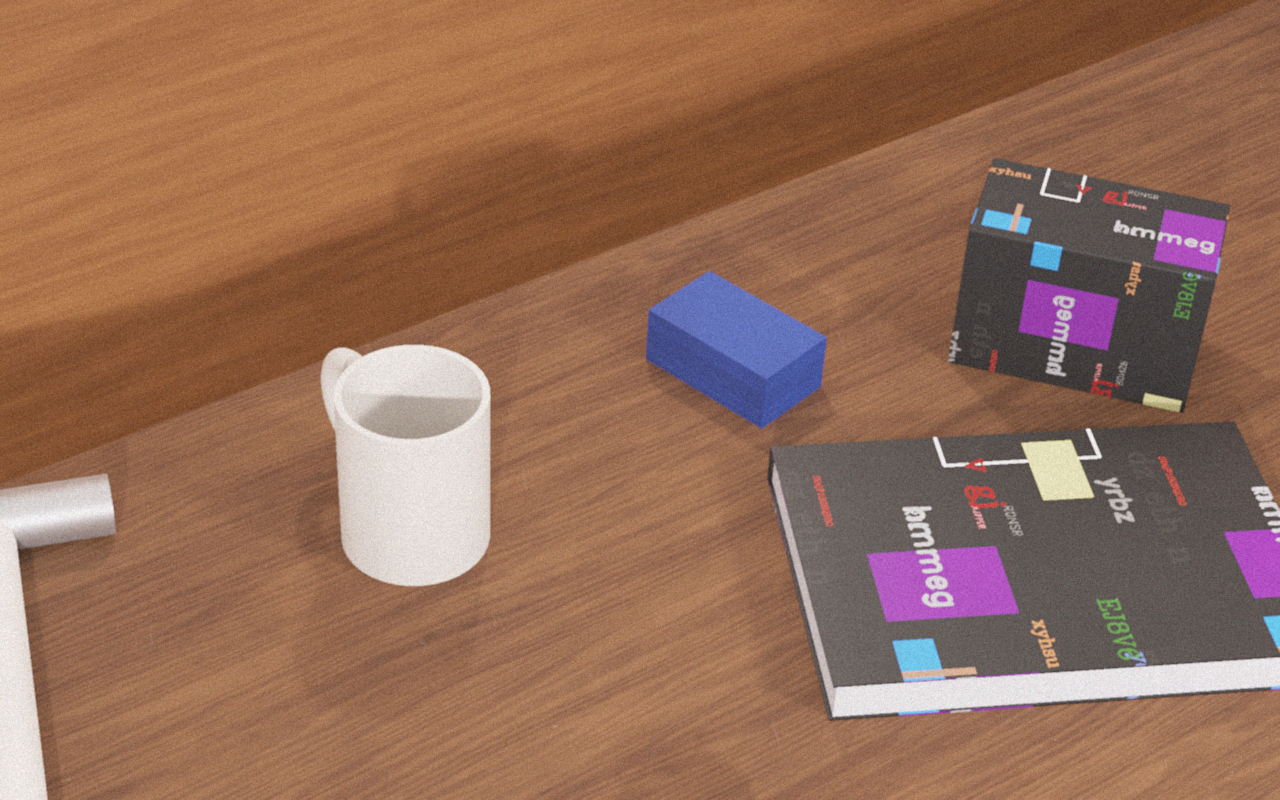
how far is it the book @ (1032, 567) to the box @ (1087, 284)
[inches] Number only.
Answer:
6.3
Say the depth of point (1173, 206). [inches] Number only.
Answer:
44.6
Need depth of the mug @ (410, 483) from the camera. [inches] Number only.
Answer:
39.0
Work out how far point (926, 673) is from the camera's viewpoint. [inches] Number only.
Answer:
38.2
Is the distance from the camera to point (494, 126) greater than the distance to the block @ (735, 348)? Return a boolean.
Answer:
true
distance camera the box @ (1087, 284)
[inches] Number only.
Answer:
43.7
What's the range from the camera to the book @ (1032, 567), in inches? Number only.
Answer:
40.2
